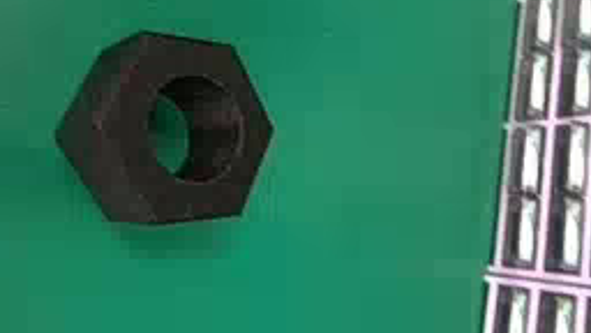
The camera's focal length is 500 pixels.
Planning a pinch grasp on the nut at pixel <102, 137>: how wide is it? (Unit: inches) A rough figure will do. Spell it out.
Four inches

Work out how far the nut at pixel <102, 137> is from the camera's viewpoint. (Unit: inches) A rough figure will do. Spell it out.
Eight inches

